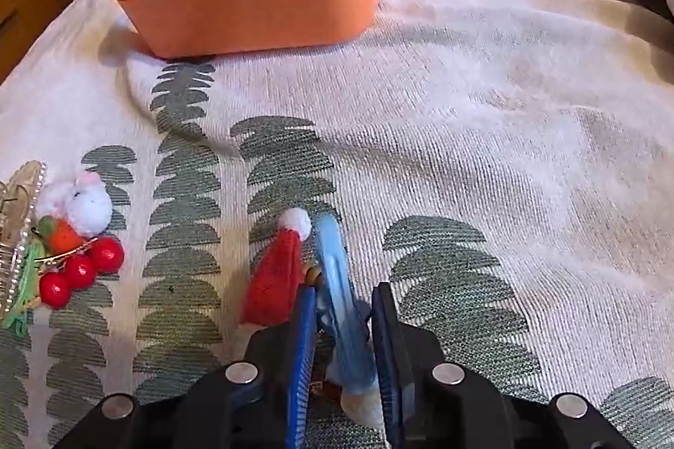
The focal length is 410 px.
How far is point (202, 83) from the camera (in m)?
0.257
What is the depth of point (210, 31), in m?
0.255
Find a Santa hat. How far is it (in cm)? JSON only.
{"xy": [282, 266], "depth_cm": 15.7}
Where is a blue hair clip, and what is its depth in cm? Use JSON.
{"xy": [341, 299], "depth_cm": 12.0}
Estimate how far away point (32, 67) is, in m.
0.322
